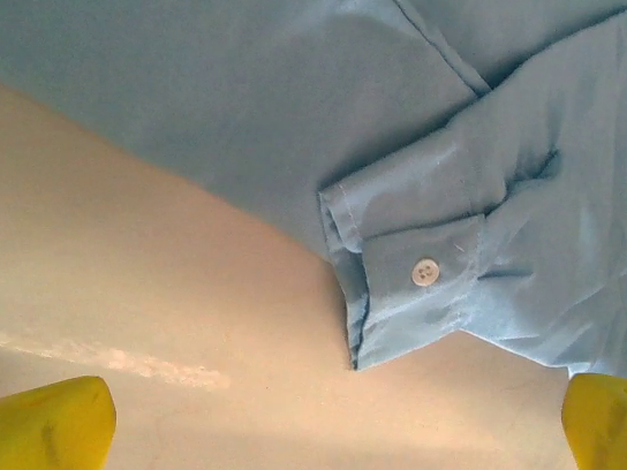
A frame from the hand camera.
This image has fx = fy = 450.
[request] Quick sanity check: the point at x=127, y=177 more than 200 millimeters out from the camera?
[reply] no
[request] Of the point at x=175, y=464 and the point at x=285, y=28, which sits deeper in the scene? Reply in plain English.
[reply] Between the point at x=175, y=464 and the point at x=285, y=28, the object deeper in the scene is the point at x=175, y=464.
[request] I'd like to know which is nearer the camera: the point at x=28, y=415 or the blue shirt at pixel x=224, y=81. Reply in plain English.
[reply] Of the blue shirt at pixel x=224, y=81 and the point at x=28, y=415, the one nearer the lens is the point at x=28, y=415.
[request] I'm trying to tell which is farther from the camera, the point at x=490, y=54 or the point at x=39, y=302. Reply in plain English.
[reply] Comparing the point at x=39, y=302 and the point at x=490, y=54, the more distant object is the point at x=490, y=54.
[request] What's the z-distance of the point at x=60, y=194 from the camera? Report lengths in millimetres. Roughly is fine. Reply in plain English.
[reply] The point at x=60, y=194 sits 127 millimeters from the camera.
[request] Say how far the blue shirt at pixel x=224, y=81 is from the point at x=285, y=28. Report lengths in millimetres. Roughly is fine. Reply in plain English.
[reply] The estimated distance from the point at x=285, y=28 to the blue shirt at pixel x=224, y=81 is 25 millimeters.
